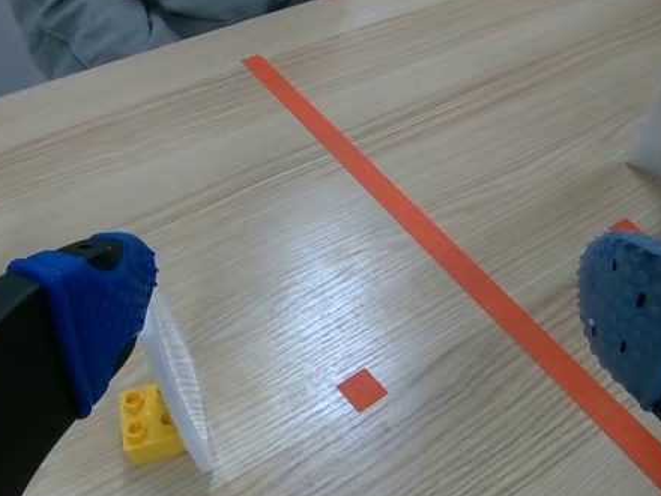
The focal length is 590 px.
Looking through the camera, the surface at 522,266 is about 14.9 inches away.
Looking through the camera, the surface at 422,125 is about 18.5 inches away.
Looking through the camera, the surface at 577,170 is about 17.2 inches away.
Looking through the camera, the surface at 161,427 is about 11.3 inches away.
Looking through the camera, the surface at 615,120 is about 18.8 inches away.
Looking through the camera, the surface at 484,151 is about 17.8 inches away.
